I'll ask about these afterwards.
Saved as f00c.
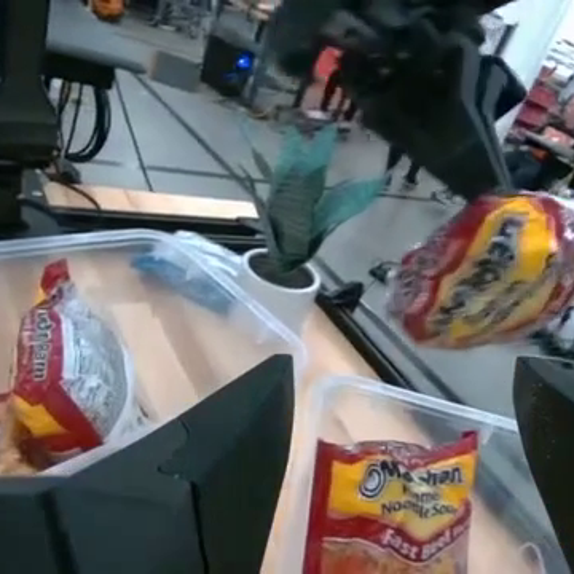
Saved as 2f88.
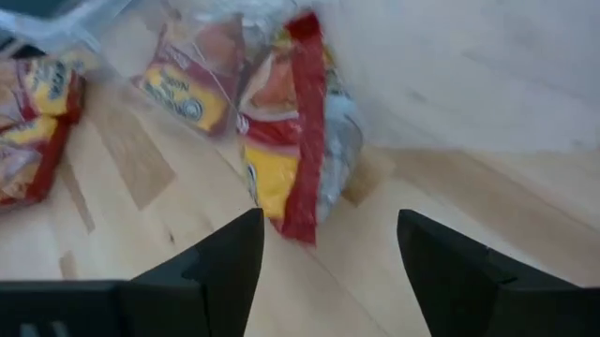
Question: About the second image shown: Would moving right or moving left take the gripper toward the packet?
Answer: left

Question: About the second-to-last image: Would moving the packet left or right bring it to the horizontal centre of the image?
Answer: left

